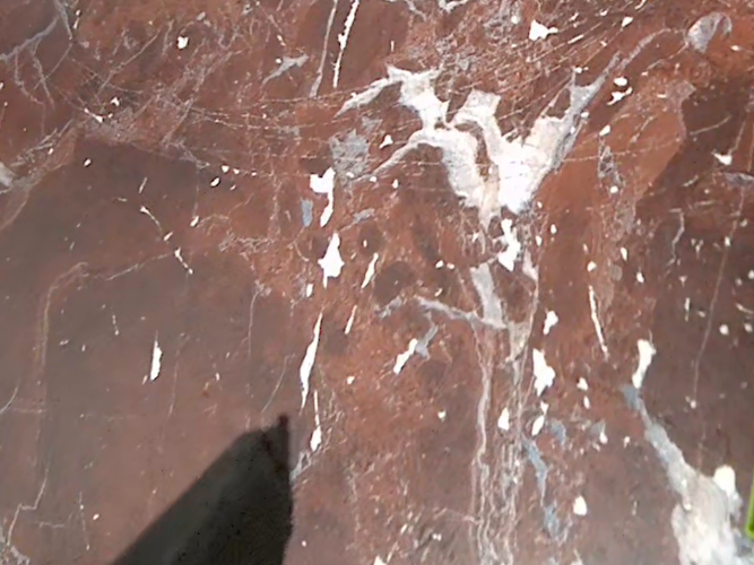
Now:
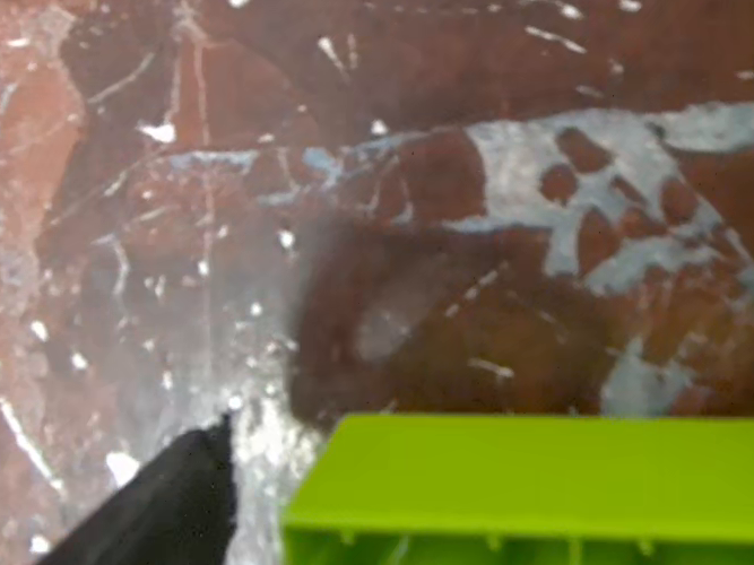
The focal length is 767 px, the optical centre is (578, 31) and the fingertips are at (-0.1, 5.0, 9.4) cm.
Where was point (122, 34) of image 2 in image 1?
[717, 102]
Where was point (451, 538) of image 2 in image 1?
out of view
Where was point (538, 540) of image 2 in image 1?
out of view
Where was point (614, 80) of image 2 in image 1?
out of view
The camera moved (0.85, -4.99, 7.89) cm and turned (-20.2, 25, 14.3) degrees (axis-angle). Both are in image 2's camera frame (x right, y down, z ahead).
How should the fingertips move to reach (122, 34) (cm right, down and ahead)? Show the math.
Match in image 1: (717, 102)
Lens distortion: small
With the camera's turn undone = (717, 102) rotated by (20.2, -25, -14.3) degrees = (353, -171)
Disparity in x = 353 - 122 = 231 px
Pixels from centre = 353 - 578 = -225 px
Depth = (focal length * move right - pixels from centre * move ahead) / disparity = (767 * 0.85 - (-225) * 7.89) / 231 = (651.95 - (-1775.25)) / 231 = 2427.2 / 231 = 10.5 cm
Right of the camera = (x - centre x) * depth / focal length = (122 - 578) * 10.5 / 767 = -6.2 cm
Down from the camera = (y - centre y) * depth / focal length = (34 - 31) * 10.5 / 767 = 0.0 cm
From the fingertips = (right, down, depth) - fingertips = (-6.2, 0.0, 10.5) - (-0.1, 5.0, 9.4) = (-6.1, -5.0, 1.1) cm
Would closing now pinch that exact spot? no
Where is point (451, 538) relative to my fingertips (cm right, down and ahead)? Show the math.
Match in image 1: out of view, so can't triangulate
Depth: about 8.9 cm
Right of the camera: about -1.5 cm
Down from the camera: about 5.5 cm
From the fingertips = (right, down, depth) - fingertips = (-1.5, 5.5, 8.9) - (-0.1, 5.0, 9.4) = (-1.4, 0.5, -0.5) cm
Would closing now pinch that exact spot? yes
